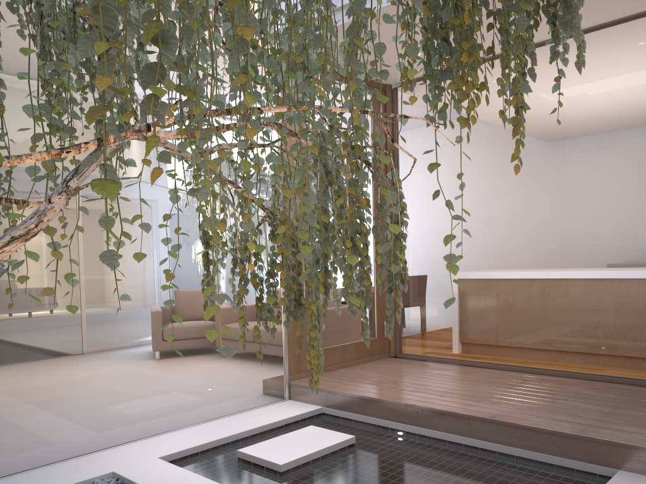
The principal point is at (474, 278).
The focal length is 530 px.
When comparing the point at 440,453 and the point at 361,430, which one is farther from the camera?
the point at 361,430

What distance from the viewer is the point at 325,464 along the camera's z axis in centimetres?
282

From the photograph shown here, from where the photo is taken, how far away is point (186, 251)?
11.0 ft

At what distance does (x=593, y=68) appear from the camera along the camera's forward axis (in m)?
3.69

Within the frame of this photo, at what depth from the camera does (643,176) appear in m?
3.52

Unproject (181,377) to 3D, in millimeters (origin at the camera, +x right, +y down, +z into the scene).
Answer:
(-1819, 626, 3337)

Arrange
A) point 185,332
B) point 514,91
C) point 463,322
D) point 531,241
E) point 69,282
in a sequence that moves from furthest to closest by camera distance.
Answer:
point 463,322, point 531,241, point 185,332, point 69,282, point 514,91

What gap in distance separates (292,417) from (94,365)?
1174 millimetres

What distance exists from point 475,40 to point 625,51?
275cm

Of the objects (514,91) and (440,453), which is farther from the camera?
(440,453)

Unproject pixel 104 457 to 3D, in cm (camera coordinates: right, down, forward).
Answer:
(-199, 98, 289)

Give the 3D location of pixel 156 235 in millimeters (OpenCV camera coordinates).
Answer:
(-1915, -257, 3204)

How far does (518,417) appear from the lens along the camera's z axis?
9.58ft

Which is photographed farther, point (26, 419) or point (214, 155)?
point (214, 155)

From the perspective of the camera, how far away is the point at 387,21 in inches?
32.2

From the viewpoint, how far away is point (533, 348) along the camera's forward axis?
4.05 metres

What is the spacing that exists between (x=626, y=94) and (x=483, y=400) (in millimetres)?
2213

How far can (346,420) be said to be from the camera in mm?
3583

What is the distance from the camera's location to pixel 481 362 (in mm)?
4339

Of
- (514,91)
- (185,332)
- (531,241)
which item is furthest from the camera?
(531,241)

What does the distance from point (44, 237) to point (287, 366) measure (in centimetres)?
172

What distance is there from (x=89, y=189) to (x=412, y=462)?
234cm

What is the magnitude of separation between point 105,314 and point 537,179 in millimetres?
2882
